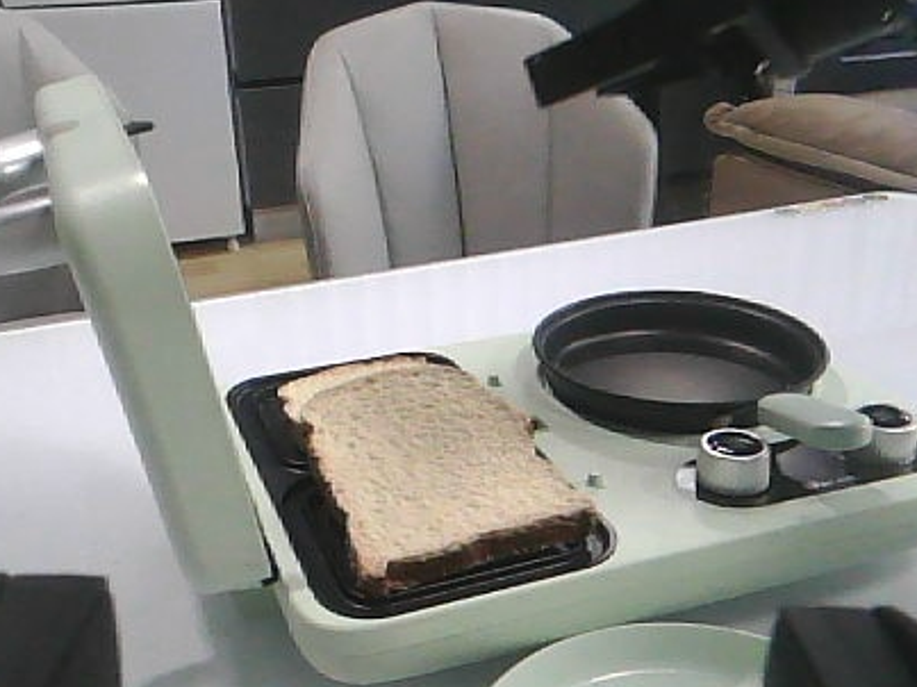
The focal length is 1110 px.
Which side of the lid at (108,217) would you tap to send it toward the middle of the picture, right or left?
Left
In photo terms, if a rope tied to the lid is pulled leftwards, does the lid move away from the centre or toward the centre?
Away from the centre
